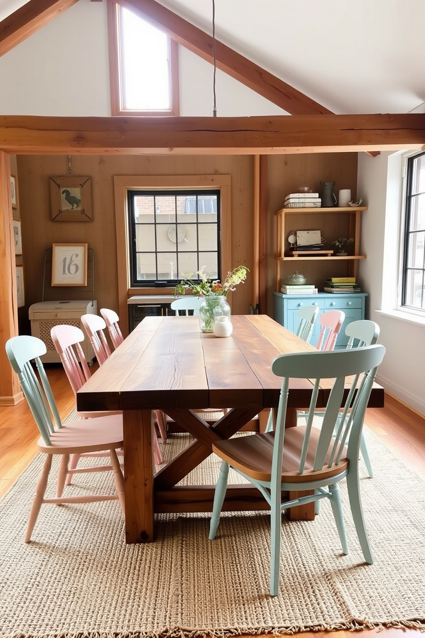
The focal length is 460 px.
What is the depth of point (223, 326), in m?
2.682
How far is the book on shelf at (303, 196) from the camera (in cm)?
486.3
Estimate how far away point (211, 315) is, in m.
2.811
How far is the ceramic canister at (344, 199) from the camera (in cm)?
492.6
